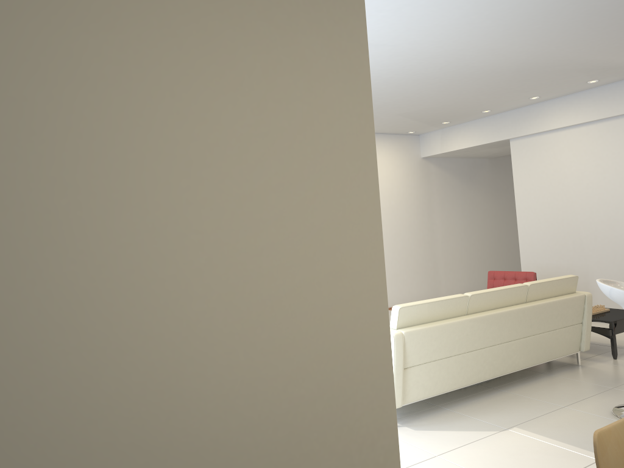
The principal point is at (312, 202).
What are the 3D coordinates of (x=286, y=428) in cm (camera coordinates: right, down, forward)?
(-9, 76, 182)

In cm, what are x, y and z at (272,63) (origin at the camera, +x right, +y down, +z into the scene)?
(-14, -49, 191)

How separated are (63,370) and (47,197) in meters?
0.48

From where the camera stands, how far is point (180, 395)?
1646mm

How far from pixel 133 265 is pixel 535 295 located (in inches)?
173

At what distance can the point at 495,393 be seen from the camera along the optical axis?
476 cm

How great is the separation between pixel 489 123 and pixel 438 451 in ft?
20.6

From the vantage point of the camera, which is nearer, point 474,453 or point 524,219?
point 474,453

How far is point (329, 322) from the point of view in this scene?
6.39 feet

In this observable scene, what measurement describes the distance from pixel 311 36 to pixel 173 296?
3.47ft

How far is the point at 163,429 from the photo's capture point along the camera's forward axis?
1.61 metres

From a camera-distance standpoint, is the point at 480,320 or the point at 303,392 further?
the point at 480,320

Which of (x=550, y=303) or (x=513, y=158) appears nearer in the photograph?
(x=550, y=303)

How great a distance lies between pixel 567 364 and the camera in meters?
5.53

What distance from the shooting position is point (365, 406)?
2.00 metres

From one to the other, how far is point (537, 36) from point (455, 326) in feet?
9.10

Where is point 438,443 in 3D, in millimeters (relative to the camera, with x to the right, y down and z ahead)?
(886, 1693, 3778)

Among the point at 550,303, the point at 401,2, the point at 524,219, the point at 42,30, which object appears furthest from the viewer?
the point at 524,219

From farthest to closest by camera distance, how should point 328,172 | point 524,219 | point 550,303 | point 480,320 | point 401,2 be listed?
1. point 524,219
2. point 550,303
3. point 480,320
4. point 401,2
5. point 328,172

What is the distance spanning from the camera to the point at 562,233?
784 cm

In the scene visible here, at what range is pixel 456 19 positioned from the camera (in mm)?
4428

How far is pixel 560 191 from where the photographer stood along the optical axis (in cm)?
785

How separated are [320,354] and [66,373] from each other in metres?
0.83
